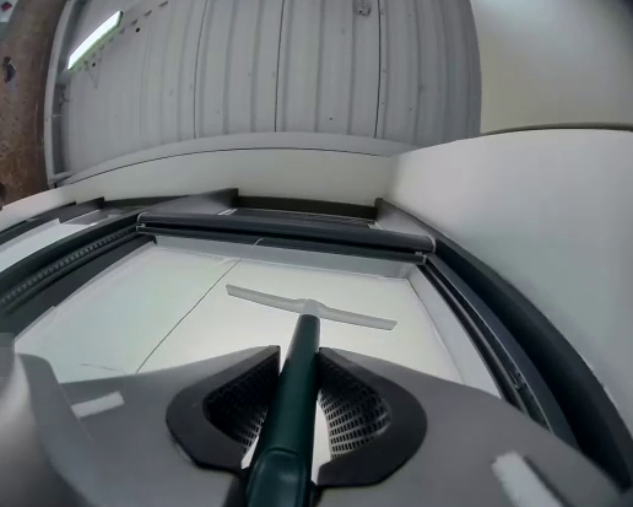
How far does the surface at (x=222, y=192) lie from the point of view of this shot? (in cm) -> 92.8 cm.
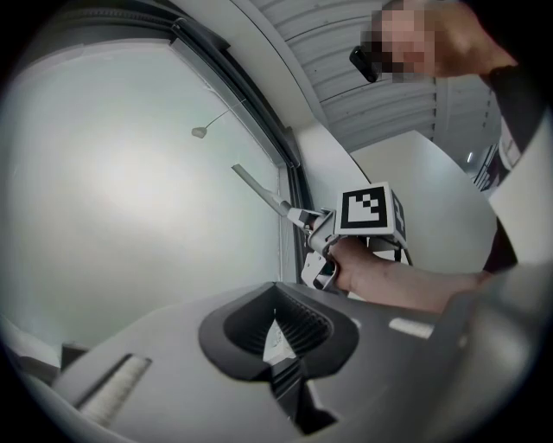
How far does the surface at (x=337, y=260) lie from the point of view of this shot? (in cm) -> 15.7 cm.
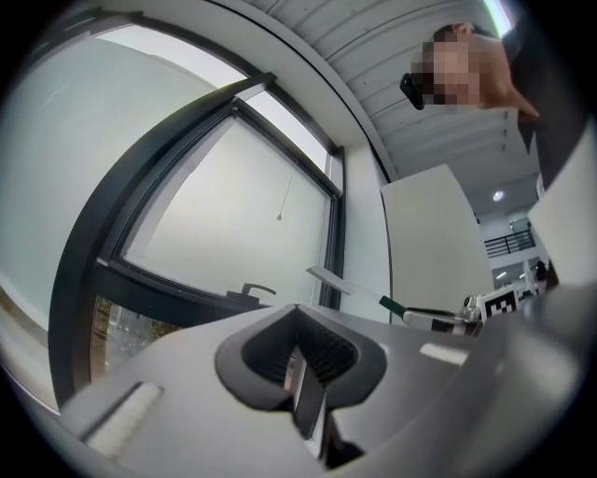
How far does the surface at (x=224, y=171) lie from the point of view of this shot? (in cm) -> 48.0 cm.
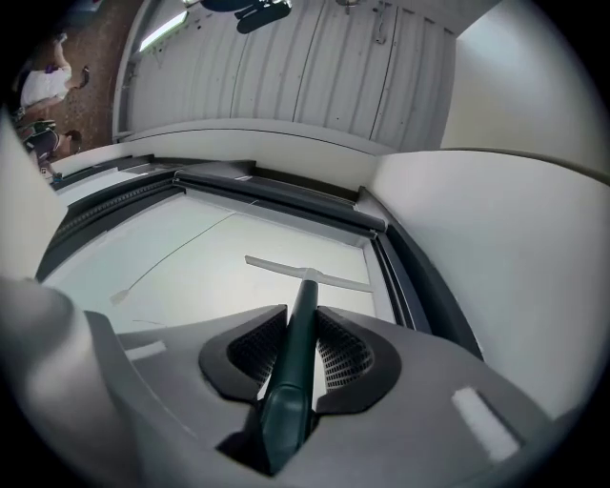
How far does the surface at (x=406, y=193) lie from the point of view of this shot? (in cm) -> 41.9 cm.
